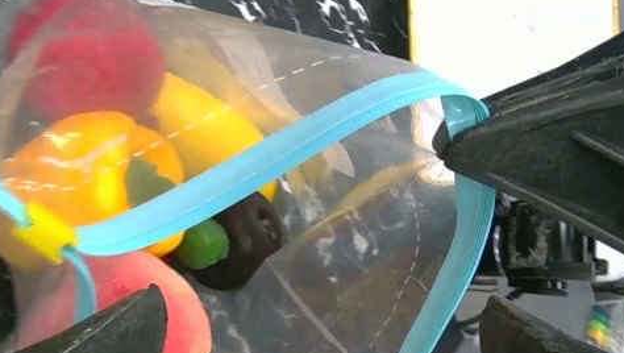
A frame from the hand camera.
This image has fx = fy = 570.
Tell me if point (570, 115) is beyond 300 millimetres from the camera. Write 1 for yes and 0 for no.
0
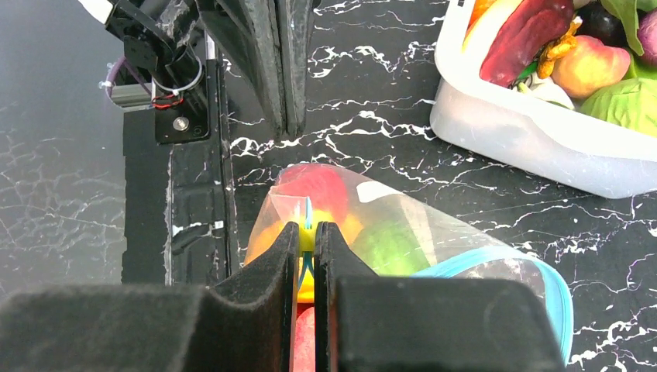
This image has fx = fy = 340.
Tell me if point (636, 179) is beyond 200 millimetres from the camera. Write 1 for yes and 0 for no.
1
